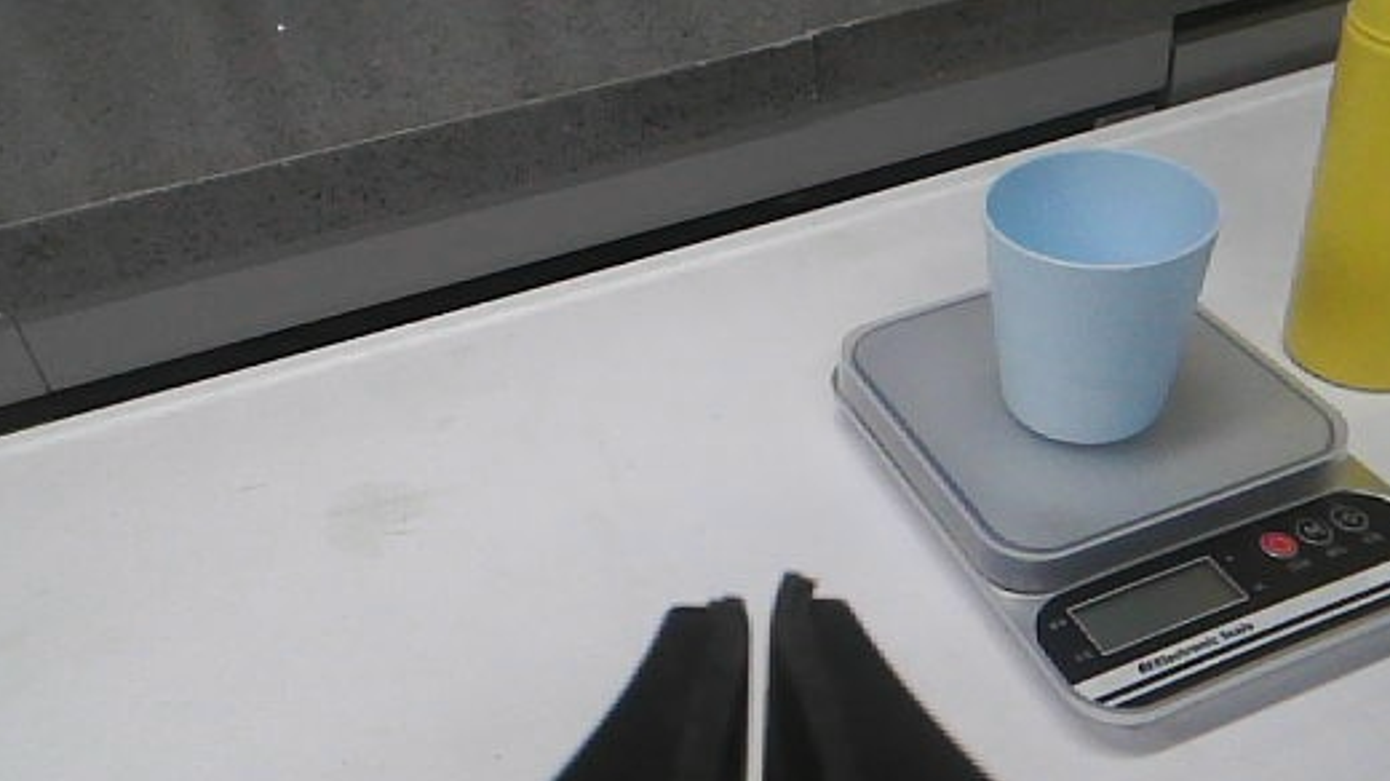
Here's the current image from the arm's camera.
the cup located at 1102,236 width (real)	0.06 meters
